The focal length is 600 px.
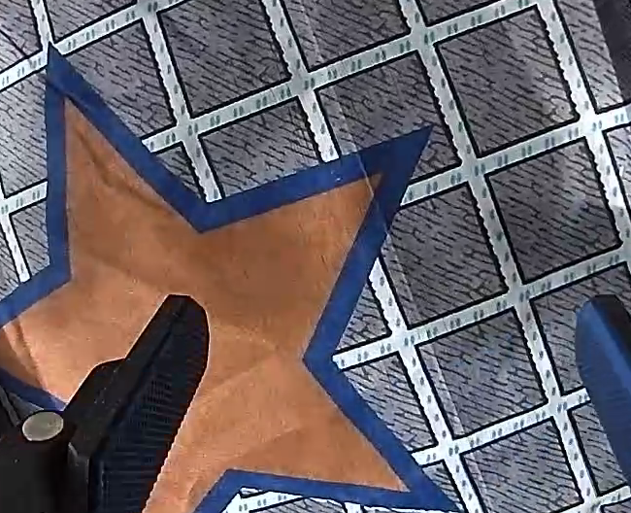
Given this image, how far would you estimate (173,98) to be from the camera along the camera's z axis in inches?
8.37

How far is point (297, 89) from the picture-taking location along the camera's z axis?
8.06 inches

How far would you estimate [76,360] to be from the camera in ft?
0.78

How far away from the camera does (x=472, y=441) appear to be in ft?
0.71

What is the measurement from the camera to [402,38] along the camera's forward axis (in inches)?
7.69

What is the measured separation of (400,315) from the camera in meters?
0.21

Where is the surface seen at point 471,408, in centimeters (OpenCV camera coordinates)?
(5.7, 5.9, 21.5)

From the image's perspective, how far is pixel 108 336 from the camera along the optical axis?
9.20 inches

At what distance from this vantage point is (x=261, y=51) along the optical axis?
0.669ft

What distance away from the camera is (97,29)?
21.2 centimetres

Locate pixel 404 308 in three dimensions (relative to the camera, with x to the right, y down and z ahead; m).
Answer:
(0.031, 0.019, 0.212)
